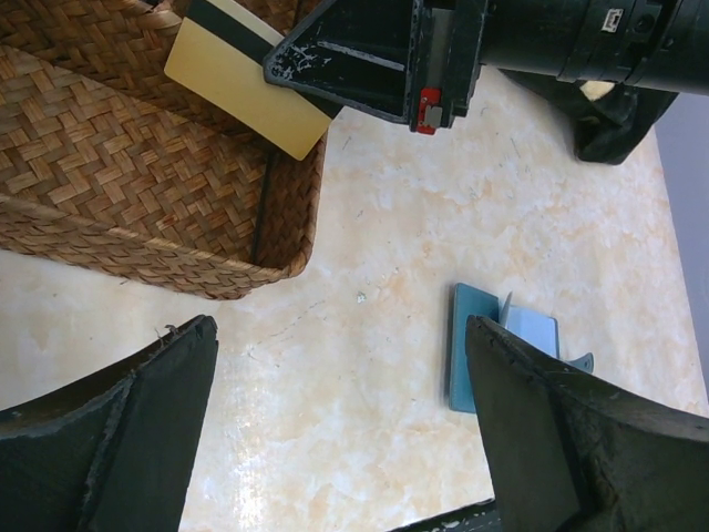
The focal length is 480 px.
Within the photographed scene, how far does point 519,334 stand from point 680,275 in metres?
0.42

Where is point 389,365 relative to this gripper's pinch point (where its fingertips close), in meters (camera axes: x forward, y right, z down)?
(0.211, 0.030, 0.055)

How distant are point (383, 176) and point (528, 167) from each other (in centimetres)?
21.2

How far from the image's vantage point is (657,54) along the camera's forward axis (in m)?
0.16

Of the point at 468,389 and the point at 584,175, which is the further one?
the point at 584,175

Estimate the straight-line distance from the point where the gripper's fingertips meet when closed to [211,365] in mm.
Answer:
40

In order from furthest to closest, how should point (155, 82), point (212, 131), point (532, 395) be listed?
point (212, 131)
point (155, 82)
point (532, 395)

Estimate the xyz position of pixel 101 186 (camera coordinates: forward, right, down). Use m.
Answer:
(0.264, -0.143, -0.045)

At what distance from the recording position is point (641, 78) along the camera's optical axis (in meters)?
0.18

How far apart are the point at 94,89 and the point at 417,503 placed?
0.35 meters

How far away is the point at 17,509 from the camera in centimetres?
5.9

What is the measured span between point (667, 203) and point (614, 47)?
0.67 metres

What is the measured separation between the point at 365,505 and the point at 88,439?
0.29 meters

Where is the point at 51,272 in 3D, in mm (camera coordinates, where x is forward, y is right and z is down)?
(242, -157, 3)

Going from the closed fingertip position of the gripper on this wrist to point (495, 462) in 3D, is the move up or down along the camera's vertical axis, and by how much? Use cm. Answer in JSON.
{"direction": "down", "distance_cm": 3.0}

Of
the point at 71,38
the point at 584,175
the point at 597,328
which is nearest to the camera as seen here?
the point at 71,38

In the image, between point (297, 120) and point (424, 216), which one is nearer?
point (297, 120)

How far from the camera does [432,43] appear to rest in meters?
0.18

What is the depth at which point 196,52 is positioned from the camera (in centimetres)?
23.1

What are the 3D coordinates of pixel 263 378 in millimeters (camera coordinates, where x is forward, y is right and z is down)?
(300, -58, 71)

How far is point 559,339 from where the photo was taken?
0.49m

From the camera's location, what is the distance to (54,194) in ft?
0.82

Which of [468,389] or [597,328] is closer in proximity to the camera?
[468,389]

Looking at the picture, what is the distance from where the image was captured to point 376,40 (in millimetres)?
206

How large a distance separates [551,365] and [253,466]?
22.8cm

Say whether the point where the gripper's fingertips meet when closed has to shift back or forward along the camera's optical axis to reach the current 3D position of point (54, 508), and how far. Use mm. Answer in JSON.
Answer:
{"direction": "back", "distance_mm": 84}

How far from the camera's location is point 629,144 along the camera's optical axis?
1.856 feet
